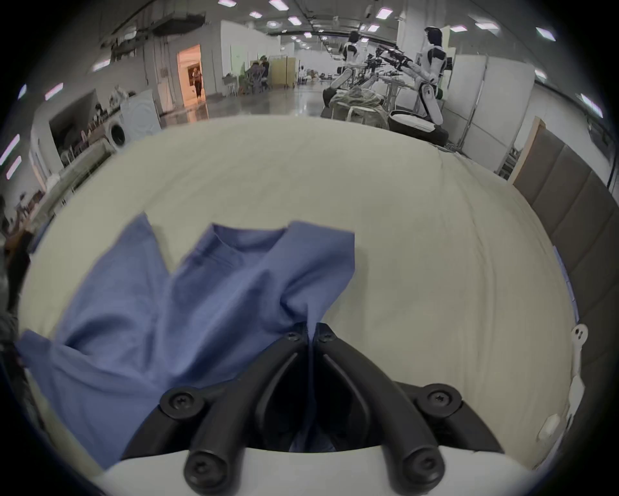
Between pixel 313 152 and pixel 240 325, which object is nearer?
pixel 240 325

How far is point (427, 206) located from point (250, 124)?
20.54 inches

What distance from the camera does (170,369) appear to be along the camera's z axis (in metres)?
0.087

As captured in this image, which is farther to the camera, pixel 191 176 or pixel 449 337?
pixel 191 176

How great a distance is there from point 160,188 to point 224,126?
351mm

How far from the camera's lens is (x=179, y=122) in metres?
2.765

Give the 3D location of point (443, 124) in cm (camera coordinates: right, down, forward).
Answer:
(245.2, -225.7, 223.6)

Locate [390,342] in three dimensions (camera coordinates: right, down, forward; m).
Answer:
(0.066, 0.077, 0.128)

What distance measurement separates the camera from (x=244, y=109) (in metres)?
2.910

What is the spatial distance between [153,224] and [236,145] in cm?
25.1

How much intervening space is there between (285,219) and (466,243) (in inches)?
9.89

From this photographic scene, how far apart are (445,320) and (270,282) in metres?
0.165

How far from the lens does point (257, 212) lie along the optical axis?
21.0cm

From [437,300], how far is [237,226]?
0.740 feet

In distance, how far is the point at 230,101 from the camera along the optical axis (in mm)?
3678

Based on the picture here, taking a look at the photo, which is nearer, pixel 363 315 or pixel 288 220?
pixel 363 315

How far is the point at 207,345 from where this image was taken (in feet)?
0.325

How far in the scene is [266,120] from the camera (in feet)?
1.558

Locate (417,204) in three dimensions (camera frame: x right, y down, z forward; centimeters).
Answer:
(16.1, -6.6, 24.0)

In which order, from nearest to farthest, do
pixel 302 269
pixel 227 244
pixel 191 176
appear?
pixel 302 269 → pixel 227 244 → pixel 191 176

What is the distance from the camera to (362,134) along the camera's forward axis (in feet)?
1.407

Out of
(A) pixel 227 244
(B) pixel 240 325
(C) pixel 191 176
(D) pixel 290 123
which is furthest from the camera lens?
(D) pixel 290 123

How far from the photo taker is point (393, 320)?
0.139 m
